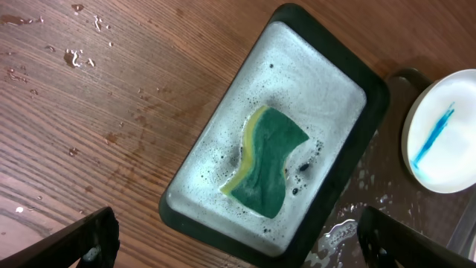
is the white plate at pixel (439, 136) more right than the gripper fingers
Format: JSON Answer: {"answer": true}
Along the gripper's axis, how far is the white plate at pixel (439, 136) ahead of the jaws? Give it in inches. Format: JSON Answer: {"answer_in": 10.4}
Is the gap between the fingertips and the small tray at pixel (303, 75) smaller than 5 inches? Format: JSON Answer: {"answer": false}
